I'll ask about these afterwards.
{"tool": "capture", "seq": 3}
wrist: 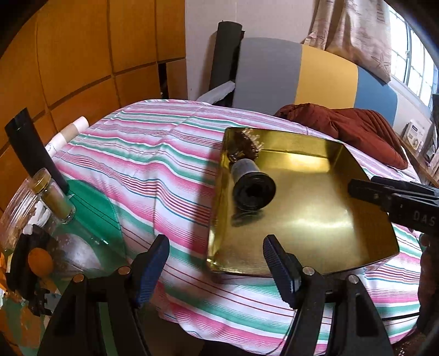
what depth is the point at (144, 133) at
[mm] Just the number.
405
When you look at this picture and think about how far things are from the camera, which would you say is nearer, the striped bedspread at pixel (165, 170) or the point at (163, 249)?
point at (163, 249)
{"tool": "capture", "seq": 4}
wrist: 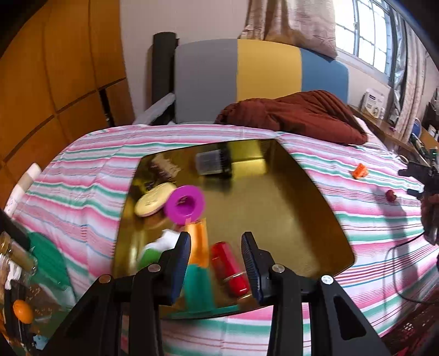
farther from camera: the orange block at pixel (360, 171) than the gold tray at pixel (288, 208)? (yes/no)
Yes.
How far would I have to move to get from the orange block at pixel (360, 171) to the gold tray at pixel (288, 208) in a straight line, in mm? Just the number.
256
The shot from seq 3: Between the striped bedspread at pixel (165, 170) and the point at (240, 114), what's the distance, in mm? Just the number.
328
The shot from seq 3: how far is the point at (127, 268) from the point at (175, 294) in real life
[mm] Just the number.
116
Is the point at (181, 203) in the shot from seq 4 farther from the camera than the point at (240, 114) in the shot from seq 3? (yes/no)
No.
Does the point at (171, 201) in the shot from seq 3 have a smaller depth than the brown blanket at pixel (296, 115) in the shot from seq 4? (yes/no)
Yes.
